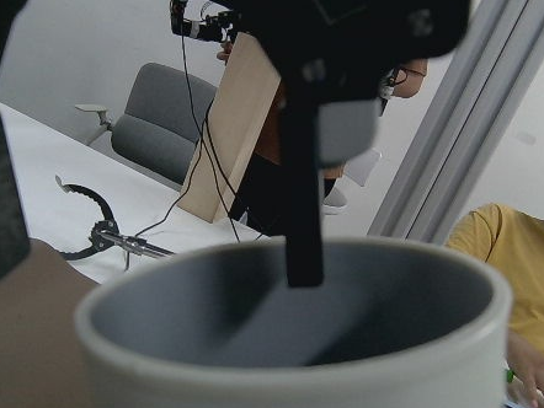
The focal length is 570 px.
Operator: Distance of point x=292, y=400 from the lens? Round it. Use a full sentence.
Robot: Point x=292, y=400 lies at roughly 8 centimetres from the camera.
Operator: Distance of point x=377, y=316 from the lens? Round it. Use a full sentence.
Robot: Point x=377, y=316 lies at roughly 15 centimetres from the camera.
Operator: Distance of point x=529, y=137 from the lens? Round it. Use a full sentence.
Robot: Point x=529, y=137 lies at roughly 223 centimetres from the camera.
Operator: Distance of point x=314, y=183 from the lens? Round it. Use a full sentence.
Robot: Point x=314, y=183 lies at roughly 15 centimetres from the camera.
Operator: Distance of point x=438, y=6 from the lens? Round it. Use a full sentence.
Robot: Point x=438, y=6 lies at roughly 14 centimetres from the camera.
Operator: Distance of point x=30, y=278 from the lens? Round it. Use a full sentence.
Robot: Point x=30, y=278 lies at roughly 58 centimetres from the camera.
